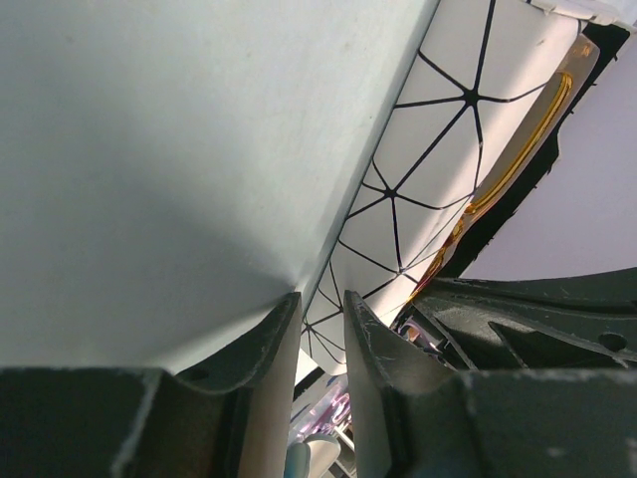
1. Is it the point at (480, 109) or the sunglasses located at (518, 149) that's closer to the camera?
the point at (480, 109)
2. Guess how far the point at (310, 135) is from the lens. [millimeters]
86mm
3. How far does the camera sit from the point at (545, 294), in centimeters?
18.2cm
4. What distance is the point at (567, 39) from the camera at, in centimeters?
9.2cm
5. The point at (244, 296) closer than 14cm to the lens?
yes
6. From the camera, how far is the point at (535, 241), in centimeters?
77.5cm
